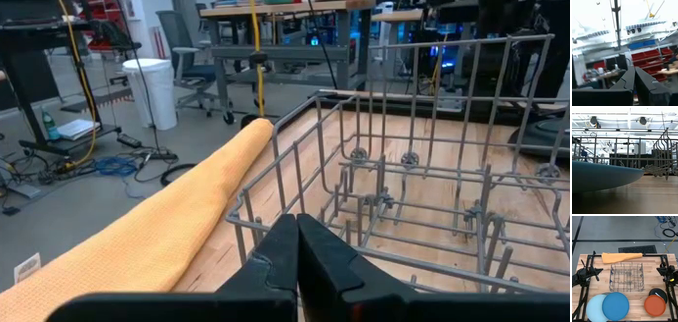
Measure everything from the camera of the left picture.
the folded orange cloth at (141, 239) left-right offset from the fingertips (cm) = 14 to the left
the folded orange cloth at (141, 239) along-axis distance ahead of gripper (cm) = 18
